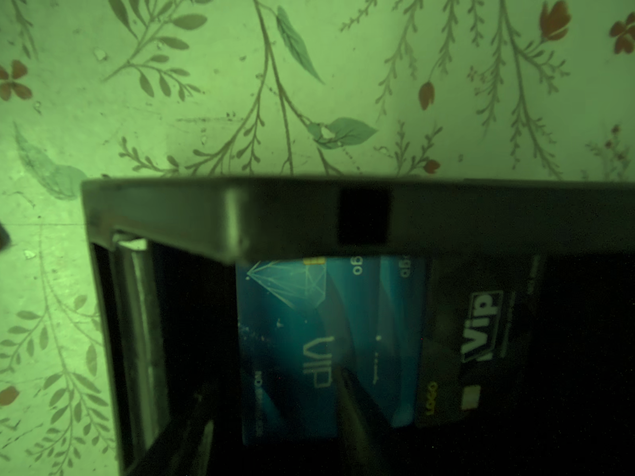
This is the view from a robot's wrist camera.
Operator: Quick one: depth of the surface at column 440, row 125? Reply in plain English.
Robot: The camera is separated from the surface at column 440, row 125 by 4.9in.
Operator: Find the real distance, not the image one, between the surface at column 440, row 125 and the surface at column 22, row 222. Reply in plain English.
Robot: The real-world distance between the surface at column 440, row 125 and the surface at column 22, row 222 is approximately 6.7in.
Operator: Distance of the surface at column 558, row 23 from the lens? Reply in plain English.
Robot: The camera sees the surface at column 558, row 23 at a depth of 5.1in.
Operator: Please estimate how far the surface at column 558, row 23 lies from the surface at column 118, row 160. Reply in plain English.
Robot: distance from the surface at column 558, row 23 to the surface at column 118, row 160 is roughly 7.5in
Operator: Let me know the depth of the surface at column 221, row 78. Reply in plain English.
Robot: The surface at column 221, row 78 sits 3.7in from the camera.
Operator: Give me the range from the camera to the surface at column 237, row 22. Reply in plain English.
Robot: The depth of the surface at column 237, row 22 is 3.6in.
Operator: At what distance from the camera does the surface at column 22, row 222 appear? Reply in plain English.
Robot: The camera's distance to the surface at column 22, row 222 comes out to 3.3in.
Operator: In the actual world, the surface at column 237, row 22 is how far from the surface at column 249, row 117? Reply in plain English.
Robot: Taking depth into account, the surface at column 237, row 22 and the surface at column 249, row 117 are 1.2in apart.
